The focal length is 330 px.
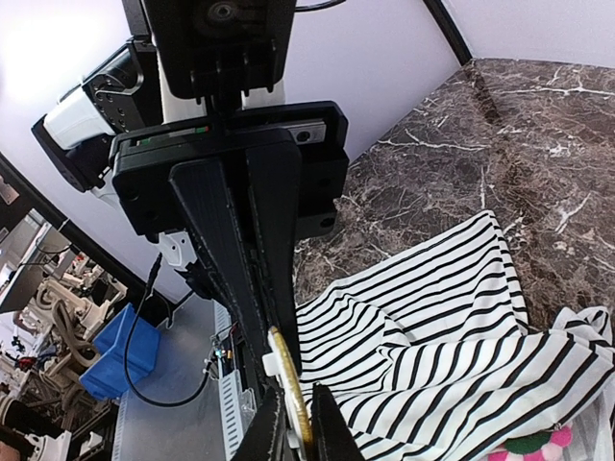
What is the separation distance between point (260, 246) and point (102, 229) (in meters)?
0.731

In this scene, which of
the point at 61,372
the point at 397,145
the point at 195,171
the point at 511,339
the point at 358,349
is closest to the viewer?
the point at 195,171

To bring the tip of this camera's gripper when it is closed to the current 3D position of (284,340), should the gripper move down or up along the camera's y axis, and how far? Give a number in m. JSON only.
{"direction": "up", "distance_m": 0.020}

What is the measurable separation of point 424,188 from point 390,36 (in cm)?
41.9

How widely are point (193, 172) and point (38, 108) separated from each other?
72.2cm

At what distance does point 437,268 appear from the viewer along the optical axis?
370 millimetres

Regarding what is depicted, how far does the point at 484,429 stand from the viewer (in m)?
0.168

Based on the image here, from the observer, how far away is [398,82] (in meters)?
0.689

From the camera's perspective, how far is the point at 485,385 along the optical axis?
17.7 centimetres

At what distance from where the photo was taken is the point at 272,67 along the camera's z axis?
0.271 ft

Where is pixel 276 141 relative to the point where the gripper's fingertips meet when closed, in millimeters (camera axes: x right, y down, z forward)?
(-9, -85, 23)

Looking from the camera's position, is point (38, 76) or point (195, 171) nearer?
point (195, 171)

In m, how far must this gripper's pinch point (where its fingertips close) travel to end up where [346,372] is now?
0.283

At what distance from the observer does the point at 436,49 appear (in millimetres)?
684

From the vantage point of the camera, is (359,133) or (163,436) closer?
(163,436)

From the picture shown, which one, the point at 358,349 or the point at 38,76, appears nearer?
the point at 358,349

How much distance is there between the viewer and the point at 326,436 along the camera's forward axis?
0.064 m

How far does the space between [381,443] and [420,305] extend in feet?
0.512

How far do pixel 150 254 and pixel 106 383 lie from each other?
349 millimetres

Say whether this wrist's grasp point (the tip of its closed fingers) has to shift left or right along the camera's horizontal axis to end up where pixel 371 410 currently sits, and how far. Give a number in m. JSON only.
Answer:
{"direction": "right", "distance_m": 0.060}

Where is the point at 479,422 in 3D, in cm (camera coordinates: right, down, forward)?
(12.5, 13.1, 17.6)

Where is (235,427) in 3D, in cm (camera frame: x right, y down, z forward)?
(-8.7, 27.3, 39.5)

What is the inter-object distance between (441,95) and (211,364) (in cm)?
72.3

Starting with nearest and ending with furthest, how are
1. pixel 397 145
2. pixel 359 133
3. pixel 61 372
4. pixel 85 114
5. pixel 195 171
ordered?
1. pixel 195 171
2. pixel 85 114
3. pixel 397 145
4. pixel 359 133
5. pixel 61 372

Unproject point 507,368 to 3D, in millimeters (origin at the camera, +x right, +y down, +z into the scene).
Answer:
(138, 90, 174)

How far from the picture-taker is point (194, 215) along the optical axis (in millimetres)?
105

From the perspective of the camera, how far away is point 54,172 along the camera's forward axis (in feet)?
1.955
